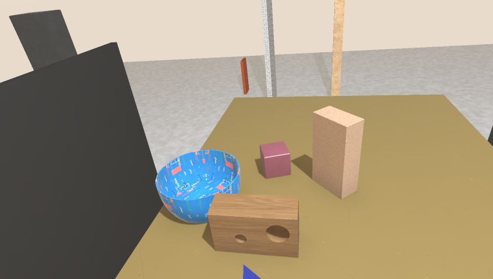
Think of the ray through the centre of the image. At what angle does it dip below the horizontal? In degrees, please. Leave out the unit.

29

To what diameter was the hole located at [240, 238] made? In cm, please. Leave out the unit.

1.5

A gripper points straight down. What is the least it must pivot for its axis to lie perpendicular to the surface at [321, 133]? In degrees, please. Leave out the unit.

90

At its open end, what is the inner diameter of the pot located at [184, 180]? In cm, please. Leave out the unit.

12.4

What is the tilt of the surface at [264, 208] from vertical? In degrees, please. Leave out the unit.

90

